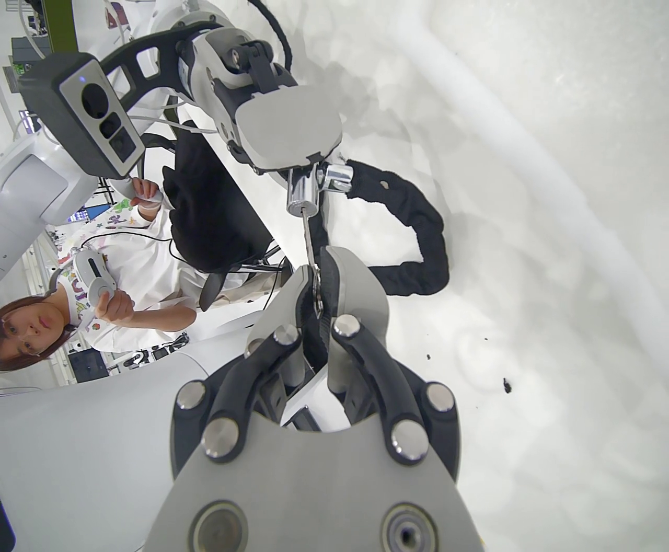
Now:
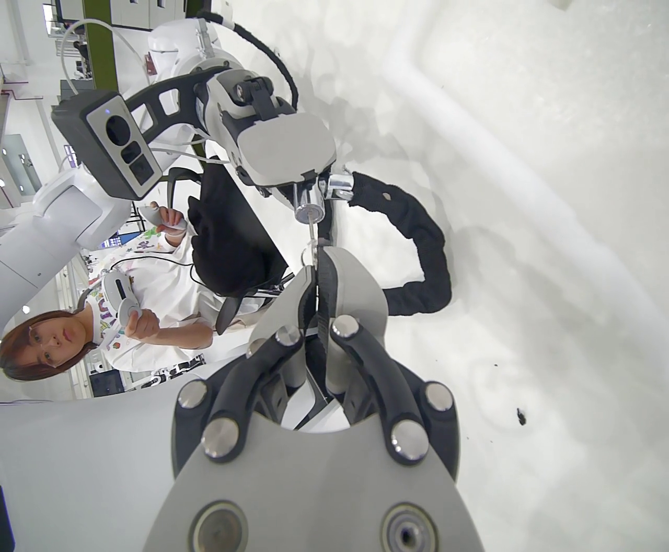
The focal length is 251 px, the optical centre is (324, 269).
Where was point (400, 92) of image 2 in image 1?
[409, 57]
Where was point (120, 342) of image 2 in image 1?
[100, 323]
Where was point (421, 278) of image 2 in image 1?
[419, 259]
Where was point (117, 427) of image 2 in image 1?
[107, 410]
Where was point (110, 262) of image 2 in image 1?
[79, 239]
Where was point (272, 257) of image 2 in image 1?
[256, 231]
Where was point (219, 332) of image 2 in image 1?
[203, 309]
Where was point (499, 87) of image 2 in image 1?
[519, 60]
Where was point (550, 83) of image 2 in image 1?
[572, 61]
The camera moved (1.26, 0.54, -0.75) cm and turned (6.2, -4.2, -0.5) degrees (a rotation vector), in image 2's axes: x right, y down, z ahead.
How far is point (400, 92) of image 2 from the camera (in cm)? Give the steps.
Match in image 1: (409, 57)
Lens distortion: too large to triangulate
Depth: about 14.9 cm
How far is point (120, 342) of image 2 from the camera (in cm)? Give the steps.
Match in image 1: (100, 323)
Lens distortion: too large to triangulate
Depth: about 72.2 cm
